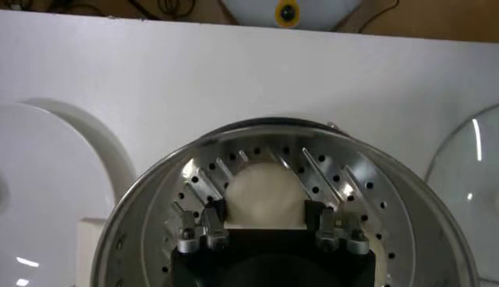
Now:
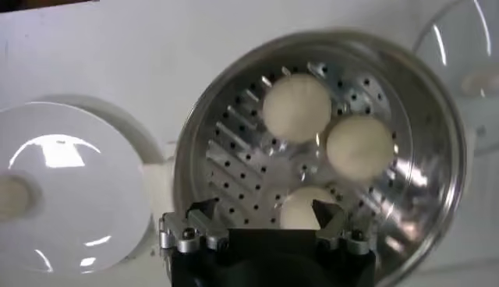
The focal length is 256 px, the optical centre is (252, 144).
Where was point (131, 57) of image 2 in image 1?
[133, 86]
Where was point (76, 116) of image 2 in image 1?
[59, 125]
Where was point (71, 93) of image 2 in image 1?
[63, 102]
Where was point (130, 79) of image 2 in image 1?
[125, 107]
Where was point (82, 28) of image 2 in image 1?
[97, 44]
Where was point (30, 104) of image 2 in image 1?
[22, 99]
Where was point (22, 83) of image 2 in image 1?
[22, 77]
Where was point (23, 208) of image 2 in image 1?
out of view
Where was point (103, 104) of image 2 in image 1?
[90, 122]
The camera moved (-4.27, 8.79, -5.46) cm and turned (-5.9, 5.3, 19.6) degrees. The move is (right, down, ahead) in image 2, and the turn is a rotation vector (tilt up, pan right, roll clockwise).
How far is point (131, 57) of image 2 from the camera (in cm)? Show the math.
Same point in image 1: (133, 86)
Lens distortion: small
With the camera's turn undone = (133, 86) rotated by (5.9, -5.3, -19.6) degrees = (82, 106)
Disparity in x = 82 - 131 = -49 px
Pixels from centre = 82 - 252 = -170 px
Depth = (focal length * move right - pixels from centre * move ahead) / disparity = (256 * (-4.27) - (-170) * (-5.46)) / (-49) = (-1093.12 - 928.2) / (-49) = -2021.32 / (-49) = 41.3 cm
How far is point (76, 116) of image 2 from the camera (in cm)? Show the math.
Same point in image 1: (59, 125)
Lens distortion: small
With the camera's turn undone = (59, 125) rotated by (5.9, -5.3, -19.6) degrees = (20, 172)
Disparity in x = 20 - 76 = -56 px
Pixels from centre = 20 - 252 = -232 px
Depth = (focal length * move right - pixels from centre * move ahead) / disparity = (256 * (-4.27) - (-232) * (-5.46)) / (-56) = (-1093.12 - 1266.72) / (-56) = -2359.84 / (-56) = 42.1 cm
